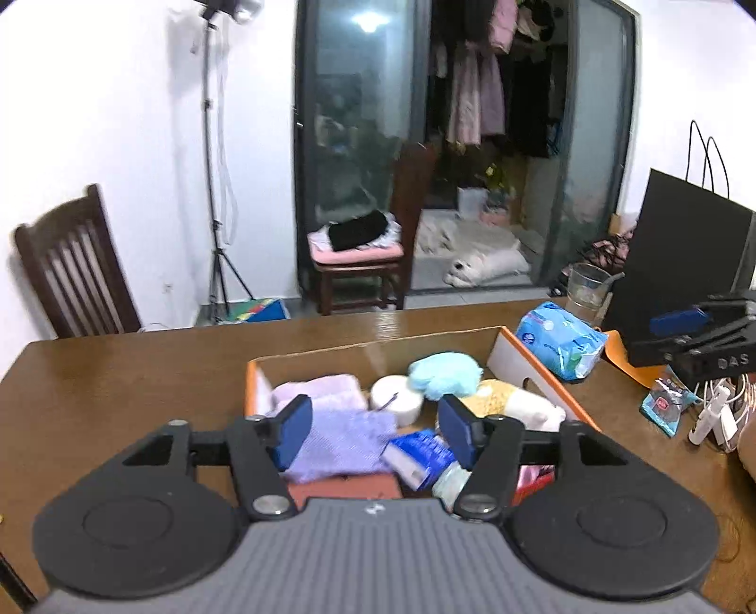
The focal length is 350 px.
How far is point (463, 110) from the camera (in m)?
2.551
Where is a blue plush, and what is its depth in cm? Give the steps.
Position in the image: (442, 374)
Edges: (409, 381), (482, 370)
Size in pixels = √((482 − 409)² + (381 − 370)²) = 74 px
Real size ≈ 8.7 cm
Distance from the camera = focal length × real size / size in pixels = 350 × 8.7 / 74 = 41.1 cm
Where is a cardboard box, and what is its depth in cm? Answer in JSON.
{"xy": [497, 350], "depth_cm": 46.2}
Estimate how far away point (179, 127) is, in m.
1.300
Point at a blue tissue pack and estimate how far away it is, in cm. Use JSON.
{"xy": [560, 339], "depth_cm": 46.7}
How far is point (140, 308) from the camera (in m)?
1.075
